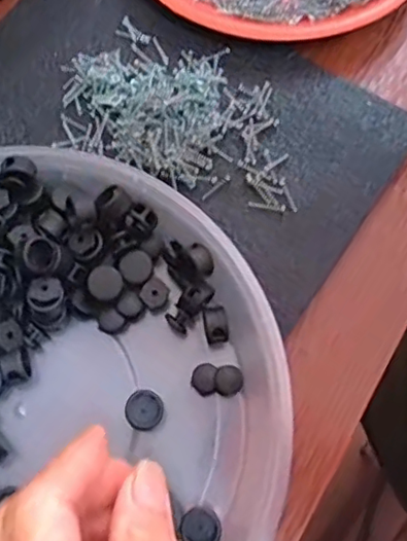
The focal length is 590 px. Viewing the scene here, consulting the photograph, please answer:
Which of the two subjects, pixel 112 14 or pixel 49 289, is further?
pixel 112 14

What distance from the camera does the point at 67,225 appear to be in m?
0.279

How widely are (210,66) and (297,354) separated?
0.551 feet

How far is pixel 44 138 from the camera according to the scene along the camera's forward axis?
1.071ft

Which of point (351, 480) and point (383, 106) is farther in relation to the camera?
point (351, 480)

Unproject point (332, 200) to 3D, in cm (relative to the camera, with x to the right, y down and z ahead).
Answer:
(6.8, -3.8, 31.6)

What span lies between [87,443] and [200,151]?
0.172m

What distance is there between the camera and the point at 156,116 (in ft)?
1.041

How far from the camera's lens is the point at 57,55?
1.123 feet

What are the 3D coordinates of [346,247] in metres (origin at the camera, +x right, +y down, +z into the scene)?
(0.074, -0.013, 0.314)

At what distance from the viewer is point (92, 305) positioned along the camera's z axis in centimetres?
28.3

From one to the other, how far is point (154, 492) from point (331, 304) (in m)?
0.142

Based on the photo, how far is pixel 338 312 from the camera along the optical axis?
309 millimetres

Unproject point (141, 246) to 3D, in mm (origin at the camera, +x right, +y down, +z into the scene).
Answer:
(-31, -12, 291)

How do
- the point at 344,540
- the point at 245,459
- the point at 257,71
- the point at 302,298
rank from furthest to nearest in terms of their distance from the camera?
the point at 344,540 > the point at 257,71 > the point at 302,298 > the point at 245,459

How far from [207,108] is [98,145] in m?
0.064

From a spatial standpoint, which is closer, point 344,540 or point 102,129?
point 102,129

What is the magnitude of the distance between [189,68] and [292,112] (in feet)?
0.212

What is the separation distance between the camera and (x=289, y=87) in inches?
13.35

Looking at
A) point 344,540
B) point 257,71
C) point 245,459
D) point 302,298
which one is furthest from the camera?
point 344,540

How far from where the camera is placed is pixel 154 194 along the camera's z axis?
279mm

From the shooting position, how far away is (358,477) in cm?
64.3

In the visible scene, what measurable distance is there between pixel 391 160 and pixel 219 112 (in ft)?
0.316
